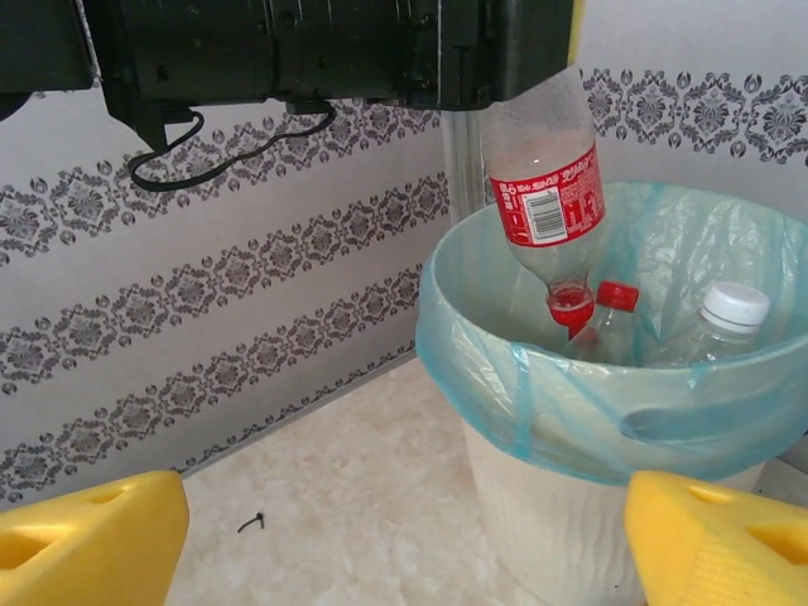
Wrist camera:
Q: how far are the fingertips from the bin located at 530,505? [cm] 30.0cm.
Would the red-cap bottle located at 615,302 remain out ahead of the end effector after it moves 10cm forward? Yep.
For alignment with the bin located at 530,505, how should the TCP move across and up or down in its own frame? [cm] Right: 9.2cm; down: 21.2cm.
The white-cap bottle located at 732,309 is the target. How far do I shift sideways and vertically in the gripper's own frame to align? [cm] Right: 18.0cm; down: 4.5cm.
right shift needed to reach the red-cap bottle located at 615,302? Yep.
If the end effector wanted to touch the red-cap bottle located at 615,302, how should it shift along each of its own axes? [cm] Right: 16.0cm; down: 8.6cm; forward: 26.9cm.
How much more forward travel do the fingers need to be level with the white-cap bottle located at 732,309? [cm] 17.2cm.
